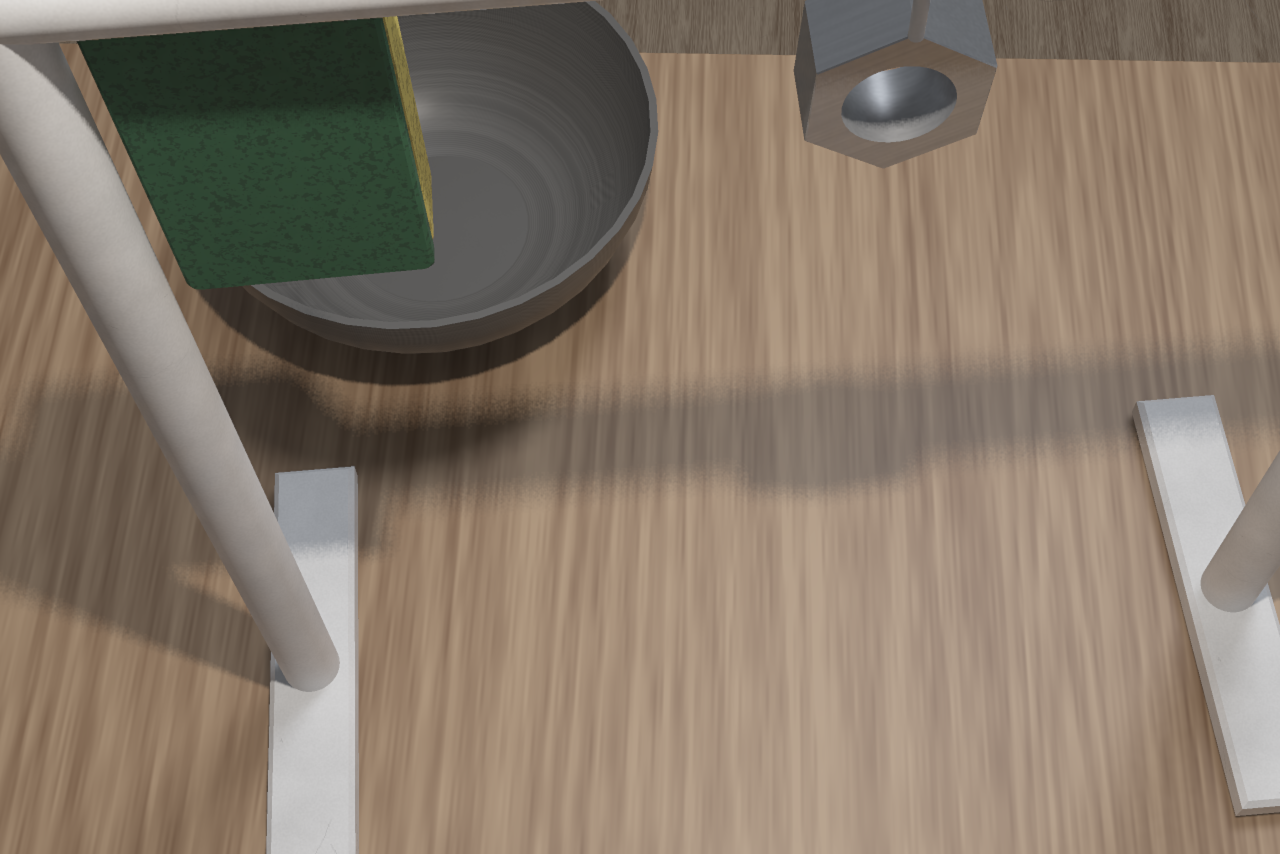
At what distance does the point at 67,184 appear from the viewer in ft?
1.177

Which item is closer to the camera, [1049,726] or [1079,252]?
[1049,726]

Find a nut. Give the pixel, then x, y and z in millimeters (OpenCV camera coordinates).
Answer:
(897, 97), at (58, -74, 390)

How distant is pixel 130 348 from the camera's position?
413mm

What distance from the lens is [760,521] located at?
2.145 feet

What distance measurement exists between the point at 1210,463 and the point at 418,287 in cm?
31.6

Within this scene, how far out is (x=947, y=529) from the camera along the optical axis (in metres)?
0.651

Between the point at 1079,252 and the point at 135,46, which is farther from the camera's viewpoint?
the point at 1079,252

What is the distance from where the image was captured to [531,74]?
0.729 meters

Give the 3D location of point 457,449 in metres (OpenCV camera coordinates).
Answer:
(-0.071, 0.009, 0.672)

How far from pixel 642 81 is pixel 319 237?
301 millimetres

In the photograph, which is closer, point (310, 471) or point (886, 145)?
point (886, 145)

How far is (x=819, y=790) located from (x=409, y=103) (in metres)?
0.316

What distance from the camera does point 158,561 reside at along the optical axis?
65.1 centimetres

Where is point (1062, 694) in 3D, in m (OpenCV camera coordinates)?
(0.150, 0.095, 0.618)

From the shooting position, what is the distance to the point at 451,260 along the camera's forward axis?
711 mm

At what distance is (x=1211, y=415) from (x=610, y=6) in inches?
47.57

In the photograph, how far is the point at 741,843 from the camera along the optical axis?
0.594 meters
